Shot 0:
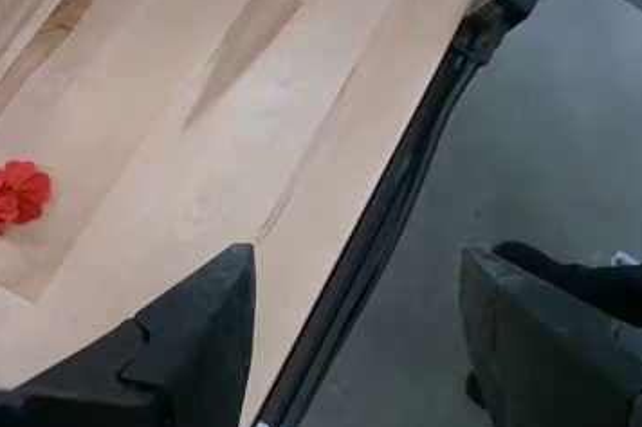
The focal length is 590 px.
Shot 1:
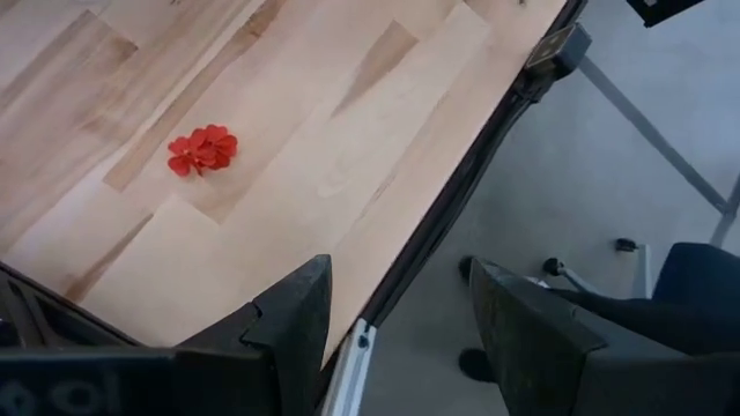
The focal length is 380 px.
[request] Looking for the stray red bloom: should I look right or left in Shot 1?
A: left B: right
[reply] A: left
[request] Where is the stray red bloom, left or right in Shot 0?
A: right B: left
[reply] B: left
